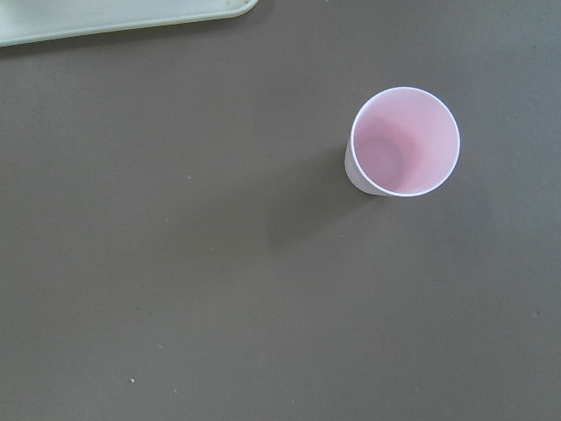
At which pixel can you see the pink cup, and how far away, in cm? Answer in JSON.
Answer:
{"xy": [403, 145], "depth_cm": 35.6}

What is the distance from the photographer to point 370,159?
1.189 ft

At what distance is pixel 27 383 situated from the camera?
13.61 inches

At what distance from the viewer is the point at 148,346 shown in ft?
1.147

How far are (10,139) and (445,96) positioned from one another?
0.389 m

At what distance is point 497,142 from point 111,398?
405 mm

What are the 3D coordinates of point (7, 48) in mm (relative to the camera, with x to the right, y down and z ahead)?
(-244, -146, 361)

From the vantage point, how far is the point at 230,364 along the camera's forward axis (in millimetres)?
350

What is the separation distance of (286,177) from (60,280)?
21.4 centimetres

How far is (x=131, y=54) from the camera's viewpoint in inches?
14.32

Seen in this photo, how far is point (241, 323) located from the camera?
352mm

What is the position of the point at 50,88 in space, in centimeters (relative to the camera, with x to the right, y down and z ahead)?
(-20.4, -11.1, 36.1)

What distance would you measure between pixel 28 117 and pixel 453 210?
1.263 ft

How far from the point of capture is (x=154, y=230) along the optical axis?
0.355 m

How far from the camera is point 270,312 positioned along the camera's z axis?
35.4 cm
